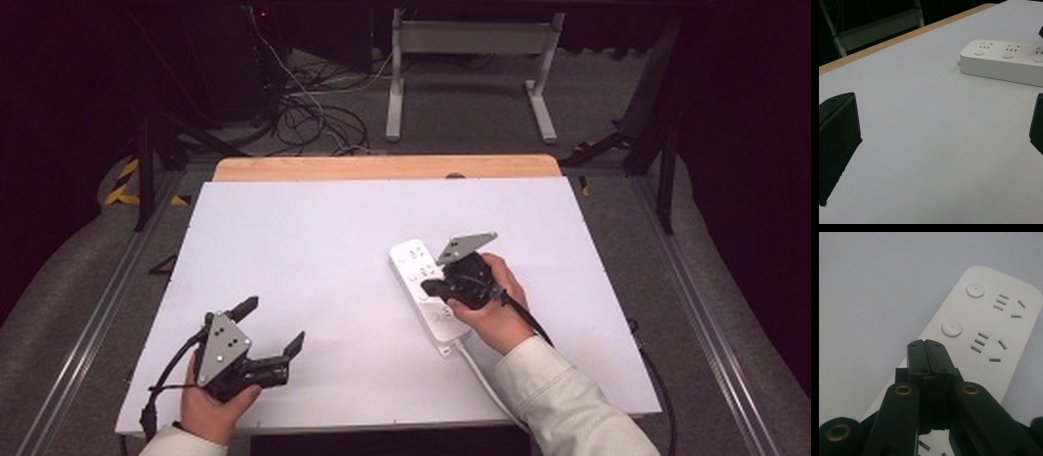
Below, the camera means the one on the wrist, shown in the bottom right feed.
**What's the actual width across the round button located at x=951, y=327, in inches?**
~0.6in

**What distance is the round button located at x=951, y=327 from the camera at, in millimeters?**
~148mm

